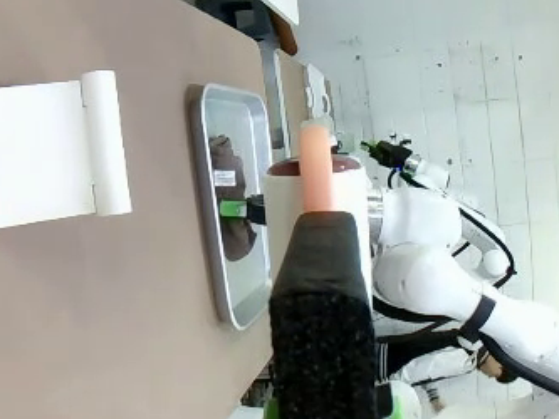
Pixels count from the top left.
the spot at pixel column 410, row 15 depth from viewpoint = 352.0 cm
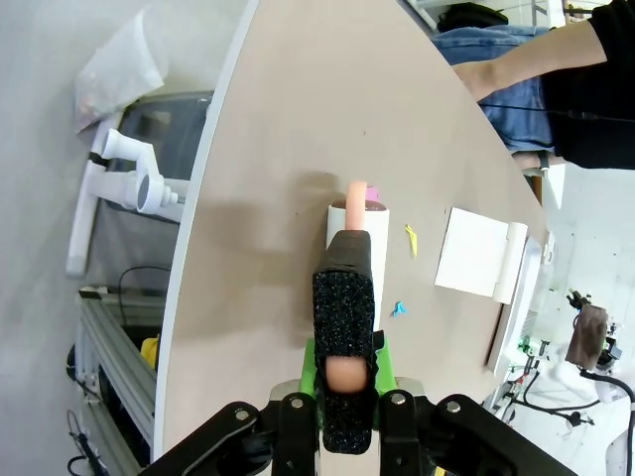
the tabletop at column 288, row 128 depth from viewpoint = 23.2 cm
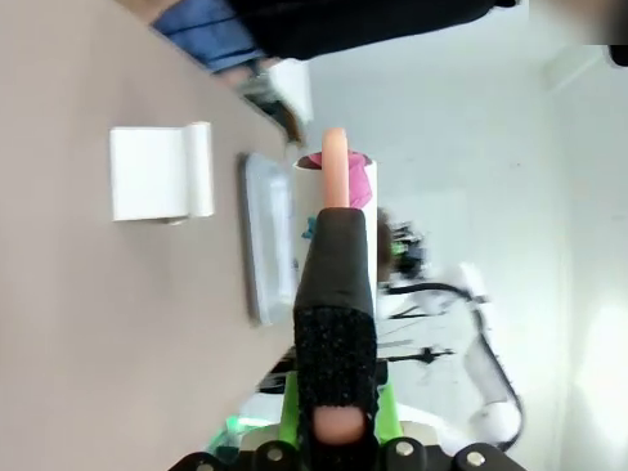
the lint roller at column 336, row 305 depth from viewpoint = 10.2 cm
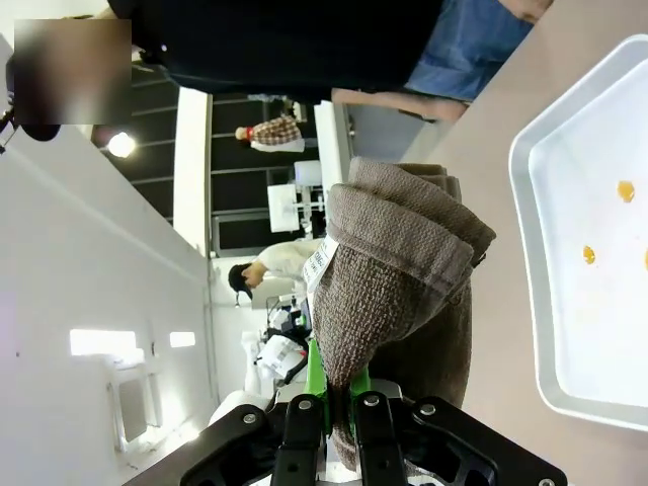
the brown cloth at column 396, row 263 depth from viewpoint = 11.5 cm
